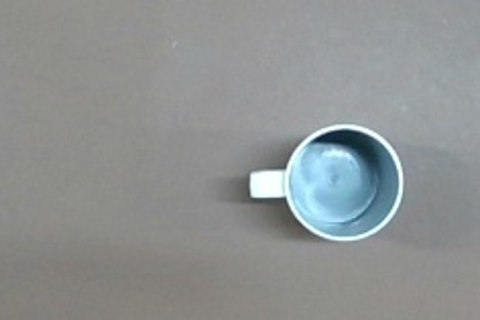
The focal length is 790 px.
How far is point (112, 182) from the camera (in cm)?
64.4
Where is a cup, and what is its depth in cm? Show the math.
Pixel: (340, 184)
Edge pixels: (303, 142), (365, 238)
Size in the image = √((365 - 303)² + (238 - 142)²) = 114 px
Physical size ≈ 9.5 cm
Distance from the camera = focal length · physical size / size in the image = 790 · 9.5 / 114 = 65.8 cm
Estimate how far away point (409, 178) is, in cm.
64.6
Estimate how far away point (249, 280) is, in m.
0.653
